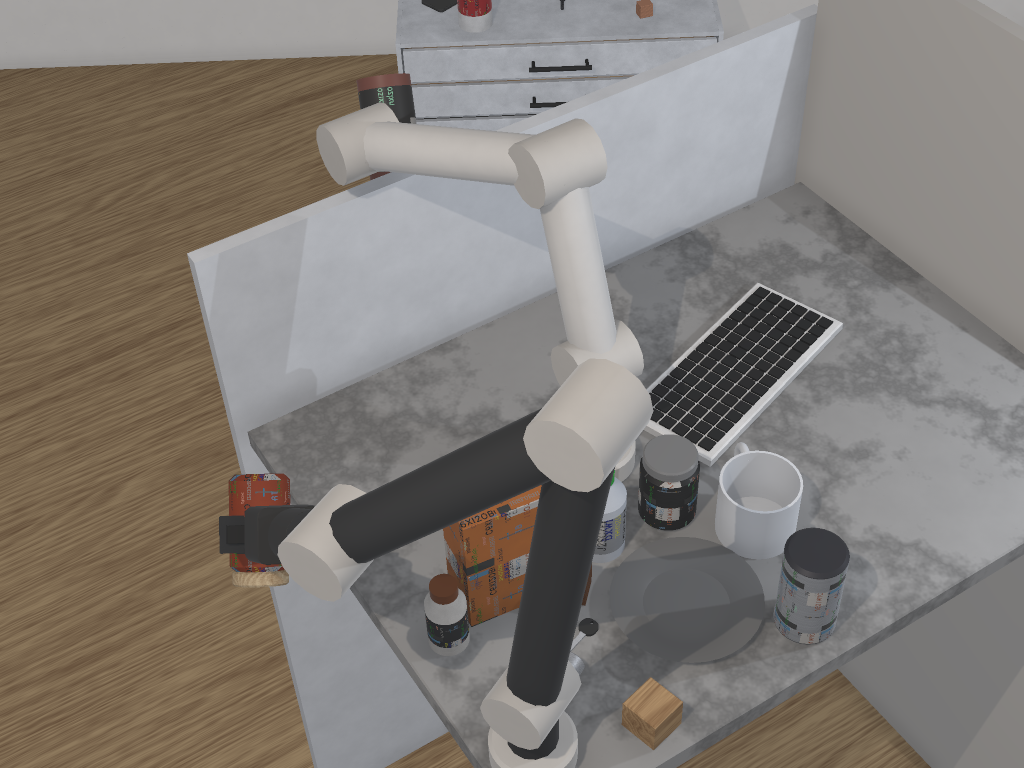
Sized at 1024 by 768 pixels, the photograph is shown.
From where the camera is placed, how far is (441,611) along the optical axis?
1.51 metres

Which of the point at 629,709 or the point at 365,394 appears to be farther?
the point at 365,394

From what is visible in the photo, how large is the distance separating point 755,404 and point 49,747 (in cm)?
147.7

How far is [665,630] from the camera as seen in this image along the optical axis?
1.57 metres

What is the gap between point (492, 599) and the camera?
156.4 cm

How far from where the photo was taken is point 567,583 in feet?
3.92

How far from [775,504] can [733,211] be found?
0.57 m

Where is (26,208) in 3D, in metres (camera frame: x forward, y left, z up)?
(3.626, 1.204, 0.435)

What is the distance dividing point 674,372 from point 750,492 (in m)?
0.21

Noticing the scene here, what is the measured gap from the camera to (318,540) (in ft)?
3.94

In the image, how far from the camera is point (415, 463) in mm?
1751

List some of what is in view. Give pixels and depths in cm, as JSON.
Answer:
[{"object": "key", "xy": [585, 630], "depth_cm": 157.0}, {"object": "can", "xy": [811, 585], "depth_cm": 147.7}]

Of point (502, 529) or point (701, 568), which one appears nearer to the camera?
point (502, 529)

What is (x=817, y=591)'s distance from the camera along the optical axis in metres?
1.48

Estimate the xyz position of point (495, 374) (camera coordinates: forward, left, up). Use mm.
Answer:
(1853, 21, 12)

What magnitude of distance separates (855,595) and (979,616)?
664mm

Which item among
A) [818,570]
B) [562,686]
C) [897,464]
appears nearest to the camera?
[562,686]

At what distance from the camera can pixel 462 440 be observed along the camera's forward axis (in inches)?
69.88
